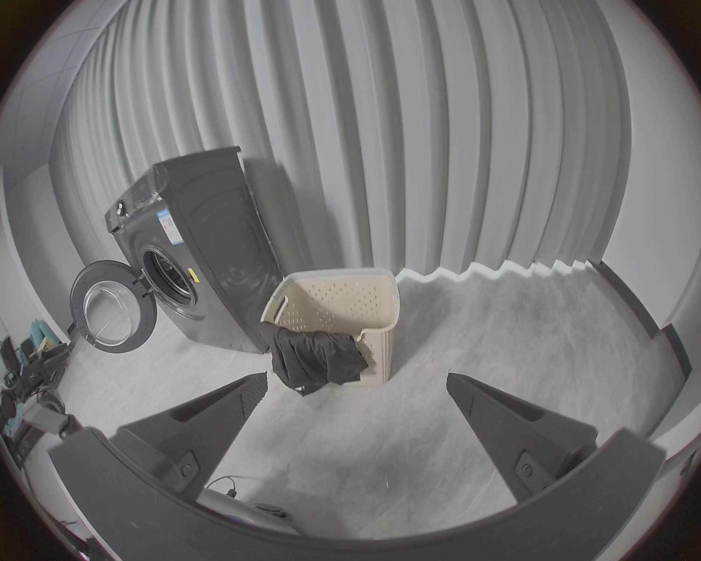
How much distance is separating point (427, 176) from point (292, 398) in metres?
1.071

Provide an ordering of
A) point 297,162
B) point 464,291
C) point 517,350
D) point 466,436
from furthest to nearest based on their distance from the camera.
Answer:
point 464,291 > point 297,162 > point 517,350 > point 466,436

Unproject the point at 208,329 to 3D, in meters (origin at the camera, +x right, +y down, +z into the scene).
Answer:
(-0.660, 0.227, 0.762)

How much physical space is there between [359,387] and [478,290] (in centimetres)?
78.9

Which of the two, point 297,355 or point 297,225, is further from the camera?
point 297,225

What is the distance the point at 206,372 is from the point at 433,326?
1.119m

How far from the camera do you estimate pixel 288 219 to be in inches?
39.65

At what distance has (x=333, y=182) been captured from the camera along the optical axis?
85.2 centimetres

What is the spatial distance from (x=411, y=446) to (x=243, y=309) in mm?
761

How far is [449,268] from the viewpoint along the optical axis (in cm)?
104.1

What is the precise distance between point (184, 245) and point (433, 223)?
1.006 metres

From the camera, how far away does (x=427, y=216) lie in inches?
33.92

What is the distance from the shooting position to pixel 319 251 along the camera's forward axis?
1.066 m

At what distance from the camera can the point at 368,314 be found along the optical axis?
2.447ft

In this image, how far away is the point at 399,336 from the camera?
811 millimetres

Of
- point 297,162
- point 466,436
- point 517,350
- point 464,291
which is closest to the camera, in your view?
point 466,436

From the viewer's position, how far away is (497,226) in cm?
84.6

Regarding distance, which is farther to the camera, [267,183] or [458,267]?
[458,267]

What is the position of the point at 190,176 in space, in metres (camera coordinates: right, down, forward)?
(-0.496, -0.318, 0.446)

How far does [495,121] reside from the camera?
564mm

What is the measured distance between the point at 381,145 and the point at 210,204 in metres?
0.687

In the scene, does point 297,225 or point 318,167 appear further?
point 297,225

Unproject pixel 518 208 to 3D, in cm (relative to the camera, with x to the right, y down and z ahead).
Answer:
(85.1, -36.3, 74.7)
